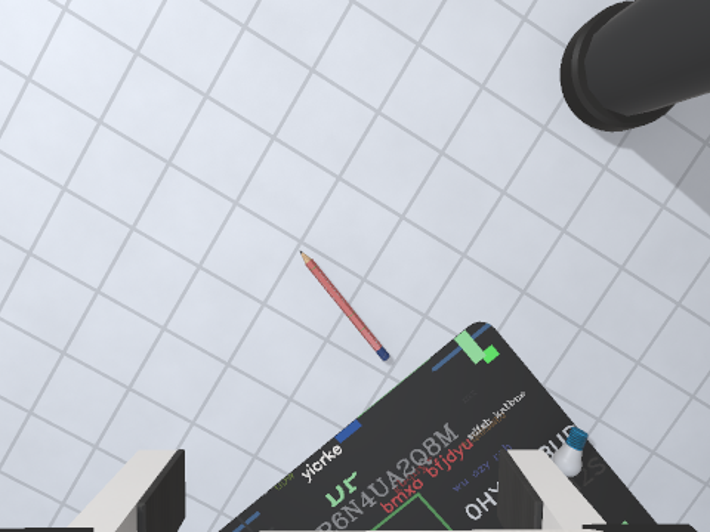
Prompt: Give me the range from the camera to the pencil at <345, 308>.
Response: 366 mm.

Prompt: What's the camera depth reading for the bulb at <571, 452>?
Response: 370 mm.

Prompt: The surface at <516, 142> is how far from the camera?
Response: 358 mm.

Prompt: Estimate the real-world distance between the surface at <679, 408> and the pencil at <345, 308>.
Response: 300 mm.

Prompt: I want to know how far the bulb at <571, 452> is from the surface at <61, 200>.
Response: 452 mm.

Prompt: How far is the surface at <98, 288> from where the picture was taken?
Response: 369 mm.

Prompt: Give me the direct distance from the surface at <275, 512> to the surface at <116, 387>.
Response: 169 mm.

